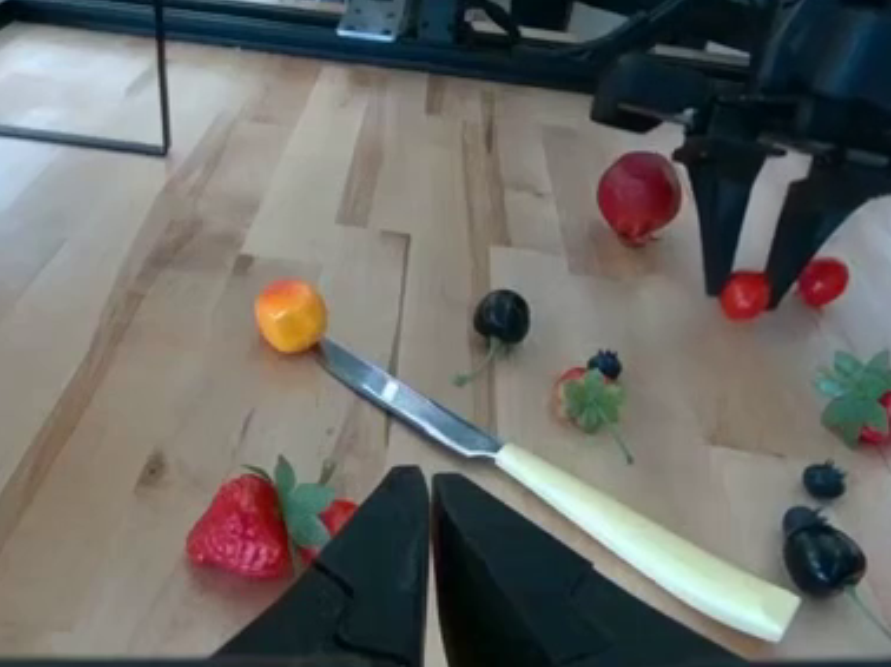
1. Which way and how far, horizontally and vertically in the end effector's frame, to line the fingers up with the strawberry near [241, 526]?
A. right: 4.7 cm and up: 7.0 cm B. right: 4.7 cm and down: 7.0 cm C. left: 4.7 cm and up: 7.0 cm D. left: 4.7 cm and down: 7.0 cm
D. left: 4.7 cm and down: 7.0 cm
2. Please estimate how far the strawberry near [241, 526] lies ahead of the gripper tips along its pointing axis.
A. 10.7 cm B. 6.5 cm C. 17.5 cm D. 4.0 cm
A. 10.7 cm
